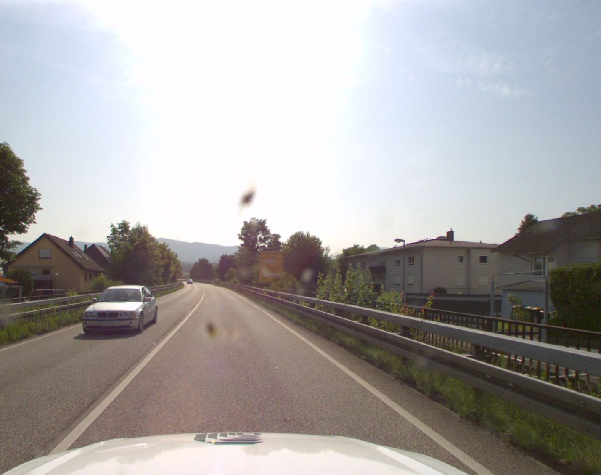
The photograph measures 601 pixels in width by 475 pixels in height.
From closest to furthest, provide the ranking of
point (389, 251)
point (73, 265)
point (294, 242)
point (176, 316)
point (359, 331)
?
point (359, 331)
point (176, 316)
point (73, 265)
point (389, 251)
point (294, 242)

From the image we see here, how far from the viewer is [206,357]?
769 centimetres

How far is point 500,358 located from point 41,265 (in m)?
53.7

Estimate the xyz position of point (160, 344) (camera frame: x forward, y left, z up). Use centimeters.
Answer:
(916, 334, -251)

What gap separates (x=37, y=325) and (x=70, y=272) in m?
42.1

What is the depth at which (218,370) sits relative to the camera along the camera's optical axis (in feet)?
21.5

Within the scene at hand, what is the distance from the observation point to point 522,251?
4188 centimetres

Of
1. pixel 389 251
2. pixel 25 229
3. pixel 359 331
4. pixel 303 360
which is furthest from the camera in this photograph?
pixel 389 251

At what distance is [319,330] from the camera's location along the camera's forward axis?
1154cm

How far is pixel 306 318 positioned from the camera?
1340 cm

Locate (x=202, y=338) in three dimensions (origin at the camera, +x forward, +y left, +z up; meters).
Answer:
(10.31, 2.60, -2.62)

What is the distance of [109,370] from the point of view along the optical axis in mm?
6295

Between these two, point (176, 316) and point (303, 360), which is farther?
point (176, 316)

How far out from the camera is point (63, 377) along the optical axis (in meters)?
5.86

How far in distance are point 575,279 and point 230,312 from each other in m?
15.0

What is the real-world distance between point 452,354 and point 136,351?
626cm

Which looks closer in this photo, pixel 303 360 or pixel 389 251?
pixel 303 360

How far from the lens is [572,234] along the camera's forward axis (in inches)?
1570

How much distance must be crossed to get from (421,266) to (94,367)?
52695 millimetres

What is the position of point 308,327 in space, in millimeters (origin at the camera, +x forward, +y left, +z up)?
(12263, -184, -2672)

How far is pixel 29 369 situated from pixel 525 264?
44647 mm

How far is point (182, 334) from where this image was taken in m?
11.0

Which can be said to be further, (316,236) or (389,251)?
(316,236)
